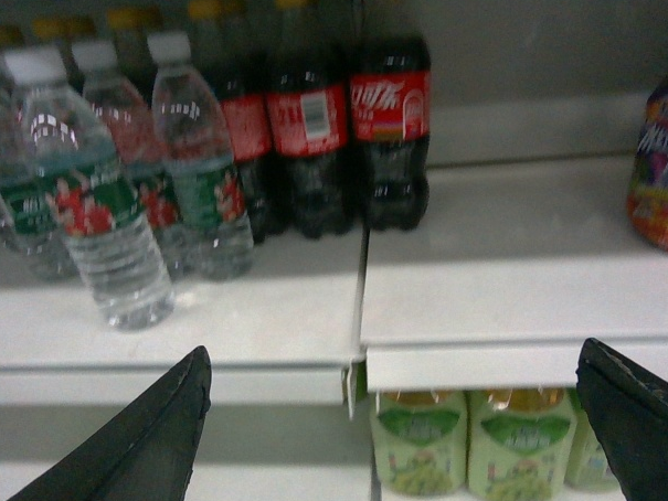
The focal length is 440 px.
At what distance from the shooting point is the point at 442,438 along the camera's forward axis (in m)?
0.422

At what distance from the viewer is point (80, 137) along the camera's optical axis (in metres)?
0.316

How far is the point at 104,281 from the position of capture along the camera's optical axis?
0.361 meters

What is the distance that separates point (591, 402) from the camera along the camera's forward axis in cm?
9.1

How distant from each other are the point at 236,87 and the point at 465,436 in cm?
40.5

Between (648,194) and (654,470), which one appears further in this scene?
(648,194)

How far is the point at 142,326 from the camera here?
39.2 cm

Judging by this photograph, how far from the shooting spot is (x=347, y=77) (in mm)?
424

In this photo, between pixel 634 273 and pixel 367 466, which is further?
pixel 367 466

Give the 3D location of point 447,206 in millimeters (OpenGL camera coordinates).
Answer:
(134, 50, -513)

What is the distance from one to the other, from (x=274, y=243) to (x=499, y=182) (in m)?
0.293

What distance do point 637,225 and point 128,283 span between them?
0.454 m

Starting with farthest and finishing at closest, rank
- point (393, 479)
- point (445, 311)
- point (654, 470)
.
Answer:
1. point (393, 479)
2. point (445, 311)
3. point (654, 470)

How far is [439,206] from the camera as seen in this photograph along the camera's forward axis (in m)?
0.515

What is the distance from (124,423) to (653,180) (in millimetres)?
438

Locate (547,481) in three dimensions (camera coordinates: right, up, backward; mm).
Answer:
(207, -225, -411)

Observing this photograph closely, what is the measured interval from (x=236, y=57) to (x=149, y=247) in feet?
0.655

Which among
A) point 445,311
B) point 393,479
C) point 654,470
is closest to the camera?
point 654,470

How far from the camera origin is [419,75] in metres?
0.397

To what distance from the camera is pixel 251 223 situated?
18.94 inches

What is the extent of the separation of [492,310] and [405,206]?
158mm

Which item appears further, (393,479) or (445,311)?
(393,479)

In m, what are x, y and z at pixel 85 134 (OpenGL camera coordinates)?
(-0.176, 0.083, -0.318)
